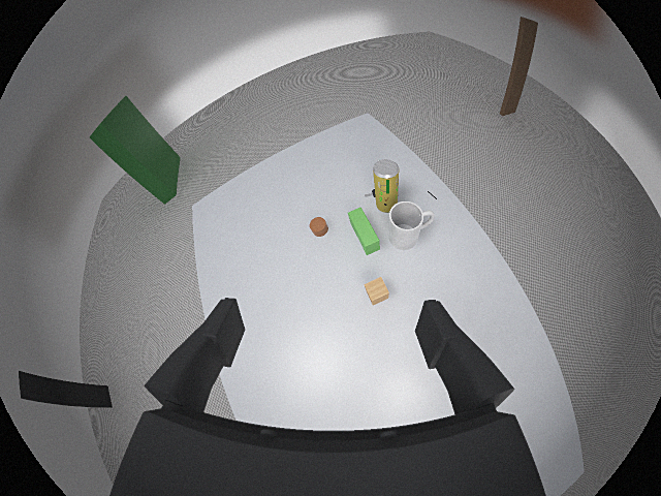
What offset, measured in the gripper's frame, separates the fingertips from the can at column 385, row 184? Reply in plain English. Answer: The move that takes the tool tip to the can at column 385, row 184, in its own frame, is 0.109 m right, 0.011 m up and 0.358 m forward.
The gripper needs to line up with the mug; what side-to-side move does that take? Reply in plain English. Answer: The left/right displacement of the mug relative to the tool tip is 0.171 m right.
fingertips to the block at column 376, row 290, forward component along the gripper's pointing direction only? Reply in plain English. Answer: The approach depth from the fingertips to the block at column 376, row 290 is about 0.249 m.
